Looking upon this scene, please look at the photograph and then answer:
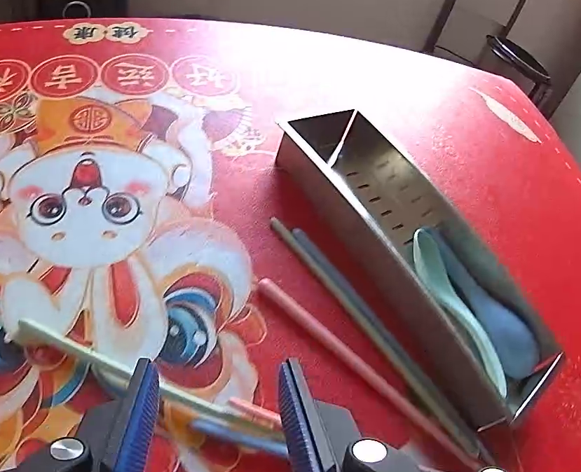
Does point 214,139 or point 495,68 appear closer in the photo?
point 214,139

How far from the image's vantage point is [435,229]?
34.8 centimetres

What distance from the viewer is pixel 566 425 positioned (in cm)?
28.9

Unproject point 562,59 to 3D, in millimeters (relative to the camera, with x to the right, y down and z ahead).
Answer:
(1337, -840, 1644)

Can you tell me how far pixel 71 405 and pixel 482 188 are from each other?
438 millimetres

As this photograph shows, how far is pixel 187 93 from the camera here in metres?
0.392

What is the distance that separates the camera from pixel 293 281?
294 mm

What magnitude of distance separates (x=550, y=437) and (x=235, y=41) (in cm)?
52.3

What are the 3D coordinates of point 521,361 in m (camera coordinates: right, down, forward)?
(0.182, 0.092, 0.290)

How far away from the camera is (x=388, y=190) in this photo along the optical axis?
38.2 centimetres

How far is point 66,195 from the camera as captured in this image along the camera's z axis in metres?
0.281

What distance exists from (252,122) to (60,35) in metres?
0.260

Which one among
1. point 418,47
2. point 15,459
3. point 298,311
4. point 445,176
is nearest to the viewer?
point 15,459

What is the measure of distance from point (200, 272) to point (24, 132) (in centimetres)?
19.9

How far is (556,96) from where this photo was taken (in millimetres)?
1832

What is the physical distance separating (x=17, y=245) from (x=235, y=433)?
18.5 centimetres

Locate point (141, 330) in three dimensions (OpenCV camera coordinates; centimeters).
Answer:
(-8.7, 5.6, 23.9)

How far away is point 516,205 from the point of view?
0.450 m

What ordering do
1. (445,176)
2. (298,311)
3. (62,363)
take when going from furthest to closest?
(445,176), (298,311), (62,363)

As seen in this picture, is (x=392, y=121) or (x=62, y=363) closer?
(x=62, y=363)

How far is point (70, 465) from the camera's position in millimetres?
63

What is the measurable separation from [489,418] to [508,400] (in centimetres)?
4.8
